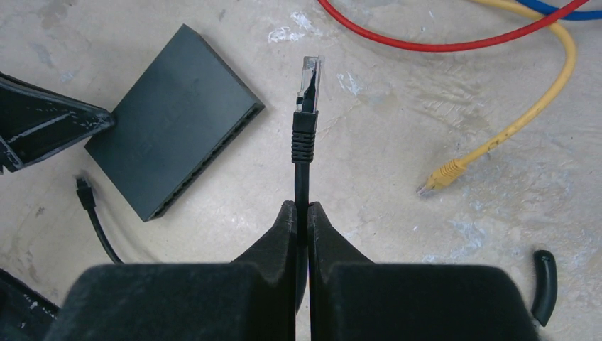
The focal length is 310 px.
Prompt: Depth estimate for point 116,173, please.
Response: Roughly 294 millimetres from the viewpoint.

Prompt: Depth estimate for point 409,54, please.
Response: Roughly 253 millimetres from the viewpoint.

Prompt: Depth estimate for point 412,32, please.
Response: Roughly 252 millimetres from the viewpoint.

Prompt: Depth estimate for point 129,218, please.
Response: Roughly 324 millimetres from the viewpoint.

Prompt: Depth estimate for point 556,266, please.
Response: Roughly 238 millimetres from the viewpoint.

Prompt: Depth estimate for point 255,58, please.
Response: Roughly 283 millimetres from the viewpoint.

